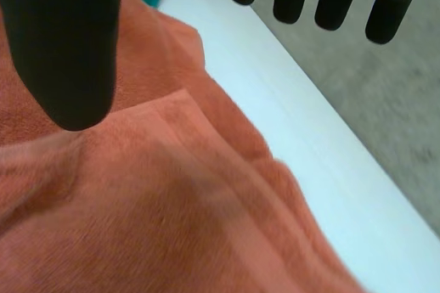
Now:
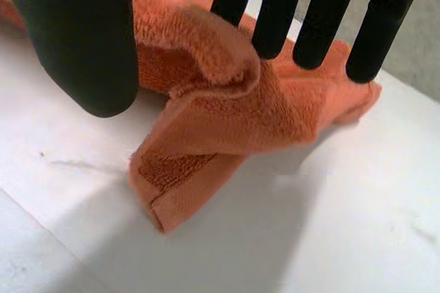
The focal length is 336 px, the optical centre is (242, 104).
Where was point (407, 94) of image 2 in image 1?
out of view
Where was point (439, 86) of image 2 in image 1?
out of view
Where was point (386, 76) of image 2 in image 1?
out of view
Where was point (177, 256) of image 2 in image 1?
out of view
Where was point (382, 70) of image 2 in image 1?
out of view
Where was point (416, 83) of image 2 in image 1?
out of view
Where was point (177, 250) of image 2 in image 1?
out of view
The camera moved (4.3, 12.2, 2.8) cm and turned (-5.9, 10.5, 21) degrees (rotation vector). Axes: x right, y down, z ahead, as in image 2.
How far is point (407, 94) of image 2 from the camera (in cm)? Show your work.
Match in image 1: out of view, so can't triangulate
Estimated depth ≈ 51.6 cm
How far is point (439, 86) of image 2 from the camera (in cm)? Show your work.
Match in image 1: out of view, so can't triangulate
Estimated depth ≈ 54.1 cm
